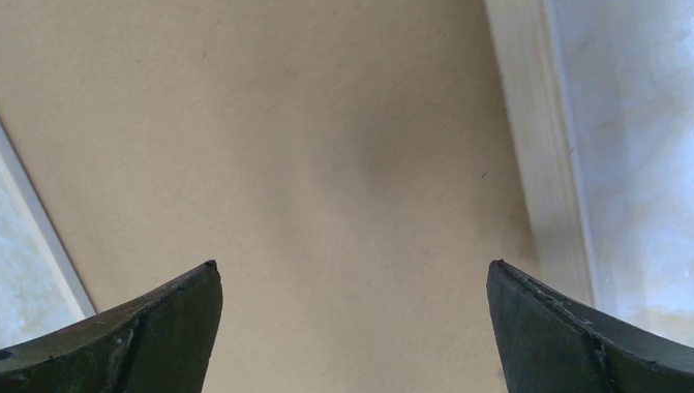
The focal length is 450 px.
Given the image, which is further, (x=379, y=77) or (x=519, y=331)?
(x=379, y=77)

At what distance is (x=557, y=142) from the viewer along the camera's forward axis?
0.475 ft

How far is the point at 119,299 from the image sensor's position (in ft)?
1.06

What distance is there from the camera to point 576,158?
144 millimetres

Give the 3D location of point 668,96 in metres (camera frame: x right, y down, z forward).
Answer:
(0.094, -0.029, 0.126)

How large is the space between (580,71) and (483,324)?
10.5cm

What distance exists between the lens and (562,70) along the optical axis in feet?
0.45

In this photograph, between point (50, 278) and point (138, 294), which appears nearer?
point (138, 294)

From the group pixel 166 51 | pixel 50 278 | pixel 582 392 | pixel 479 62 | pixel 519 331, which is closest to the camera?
pixel 582 392

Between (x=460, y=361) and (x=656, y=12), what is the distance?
15.0 cm

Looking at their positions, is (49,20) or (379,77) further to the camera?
(49,20)

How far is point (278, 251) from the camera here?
0.23m

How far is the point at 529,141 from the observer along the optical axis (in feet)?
0.49

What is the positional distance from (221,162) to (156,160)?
0.05m

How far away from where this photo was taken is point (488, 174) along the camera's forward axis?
0.16 metres

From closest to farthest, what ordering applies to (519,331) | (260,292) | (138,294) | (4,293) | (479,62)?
(519,331)
(479,62)
(260,292)
(138,294)
(4,293)

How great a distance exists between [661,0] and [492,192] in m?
0.07

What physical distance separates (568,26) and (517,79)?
0.068 ft

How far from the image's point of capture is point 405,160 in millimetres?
175

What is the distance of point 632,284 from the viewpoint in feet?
0.49

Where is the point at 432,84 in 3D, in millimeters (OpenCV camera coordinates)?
(31, -40, 159)

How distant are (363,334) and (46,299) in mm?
314

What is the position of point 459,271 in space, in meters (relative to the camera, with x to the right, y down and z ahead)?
(0.046, 0.031, 0.180)
